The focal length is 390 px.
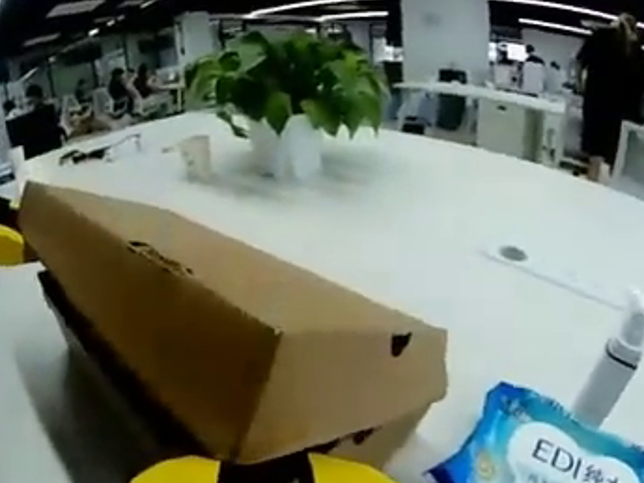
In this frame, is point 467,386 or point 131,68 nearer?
point 467,386

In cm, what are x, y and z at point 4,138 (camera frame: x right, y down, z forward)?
(-160.5, -58.1, 151.1)

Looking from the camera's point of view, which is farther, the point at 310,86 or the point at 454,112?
the point at 454,112

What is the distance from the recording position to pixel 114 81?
17.156ft

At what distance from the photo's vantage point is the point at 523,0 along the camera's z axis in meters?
4.805

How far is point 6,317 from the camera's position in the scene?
0.353m

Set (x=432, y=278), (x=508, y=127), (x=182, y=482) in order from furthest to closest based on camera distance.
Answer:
(x=508, y=127) → (x=432, y=278) → (x=182, y=482)

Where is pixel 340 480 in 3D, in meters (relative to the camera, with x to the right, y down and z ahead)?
(0.007, 0.060, 0.087)

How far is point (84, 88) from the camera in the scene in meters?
5.252

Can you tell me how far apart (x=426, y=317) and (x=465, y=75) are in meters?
5.253

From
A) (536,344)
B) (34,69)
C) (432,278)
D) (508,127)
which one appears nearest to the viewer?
(536,344)

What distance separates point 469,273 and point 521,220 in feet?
0.735

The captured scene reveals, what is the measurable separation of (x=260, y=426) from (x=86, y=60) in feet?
22.965

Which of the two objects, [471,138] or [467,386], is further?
[471,138]

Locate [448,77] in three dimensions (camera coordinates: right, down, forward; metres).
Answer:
(1.747, -2.188, 4.791)

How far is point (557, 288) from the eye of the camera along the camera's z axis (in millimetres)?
418

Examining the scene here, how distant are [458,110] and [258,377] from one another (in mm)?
4830

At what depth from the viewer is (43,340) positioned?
0.324 meters

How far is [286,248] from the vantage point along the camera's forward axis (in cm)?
49.9

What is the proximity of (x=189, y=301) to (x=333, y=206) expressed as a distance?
20.97 inches

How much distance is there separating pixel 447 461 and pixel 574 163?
3064mm

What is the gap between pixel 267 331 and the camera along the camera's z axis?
0.094 metres

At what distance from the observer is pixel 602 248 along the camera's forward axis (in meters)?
0.512
